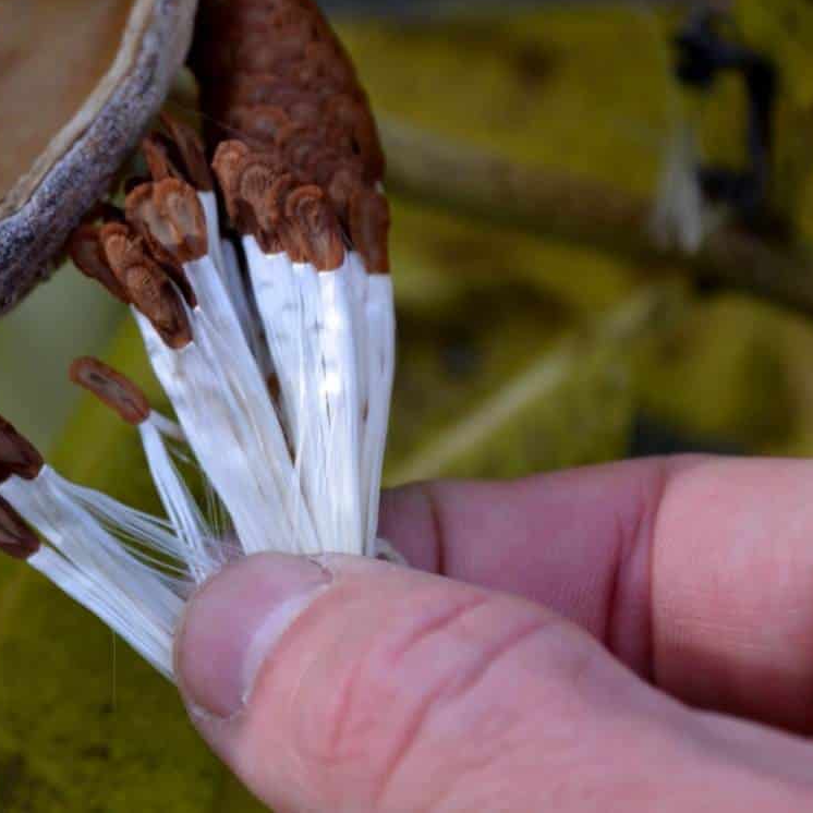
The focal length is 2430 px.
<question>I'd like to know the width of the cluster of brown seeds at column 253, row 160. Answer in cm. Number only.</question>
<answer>2</answer>
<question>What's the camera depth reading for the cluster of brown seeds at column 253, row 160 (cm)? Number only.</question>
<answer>21</answer>
